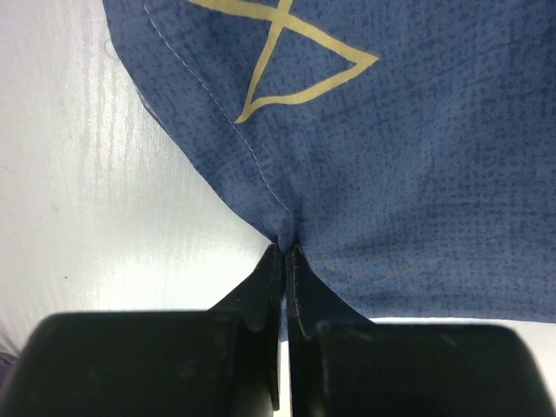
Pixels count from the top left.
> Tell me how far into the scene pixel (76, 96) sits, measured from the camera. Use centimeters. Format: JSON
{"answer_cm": 10.8}
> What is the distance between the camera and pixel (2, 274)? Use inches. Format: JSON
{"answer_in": 6.1}
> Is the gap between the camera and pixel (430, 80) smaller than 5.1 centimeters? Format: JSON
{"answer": false}
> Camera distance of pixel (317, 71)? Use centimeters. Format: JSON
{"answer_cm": 10.7}
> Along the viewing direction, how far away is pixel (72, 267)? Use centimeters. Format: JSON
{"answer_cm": 15.1}
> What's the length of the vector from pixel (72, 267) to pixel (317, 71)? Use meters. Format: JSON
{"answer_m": 0.134}
